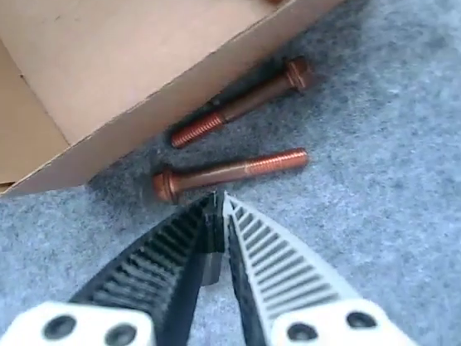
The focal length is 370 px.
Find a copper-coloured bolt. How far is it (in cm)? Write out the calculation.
Position in the image: (297, 76)
Edge pixels: (174, 132), (309, 69)
Size in pixels = sqrt((309 - 174)^2 + (132 - 69)^2) = 149 px
Physical size: about 7.0 cm
Depth = focal length * physical size / size in pixels = 370 * 7.0 / 149 = 17.4 cm
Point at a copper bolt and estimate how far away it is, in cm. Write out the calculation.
Position in the image: (169, 183)
Edge pixels: (155, 190), (303, 148)
Size in pixels = sqrt((303 - 155)^2 + (190 - 148)^2) = 154 px
Physical size: about 7.2 cm
Depth = focal length * physical size / size in pixels = 370 * 7.2 / 154 = 17.3 cm
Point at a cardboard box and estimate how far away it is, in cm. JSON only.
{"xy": [99, 45], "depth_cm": 19.2}
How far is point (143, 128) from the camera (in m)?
0.16
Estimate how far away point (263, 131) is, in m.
0.18
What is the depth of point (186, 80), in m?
0.13
